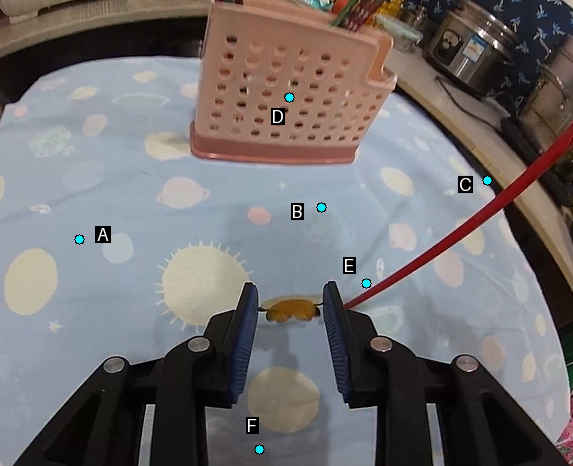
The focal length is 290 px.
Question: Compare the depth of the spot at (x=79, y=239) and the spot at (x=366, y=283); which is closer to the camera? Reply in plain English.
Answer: When the spot at (x=79, y=239) and the spot at (x=366, y=283) are compared by distance to the camera, the closer is the spot at (x=79, y=239).

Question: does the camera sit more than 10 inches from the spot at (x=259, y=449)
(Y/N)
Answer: N

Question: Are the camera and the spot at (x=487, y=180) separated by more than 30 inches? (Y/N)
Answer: N

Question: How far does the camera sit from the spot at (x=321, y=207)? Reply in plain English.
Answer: In camera coordinates, the spot at (x=321, y=207) has a depth of 10.4 inches.

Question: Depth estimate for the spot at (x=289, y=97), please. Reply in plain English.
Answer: The estimated depth of the spot at (x=289, y=97) from the camera is 8.9 inches.

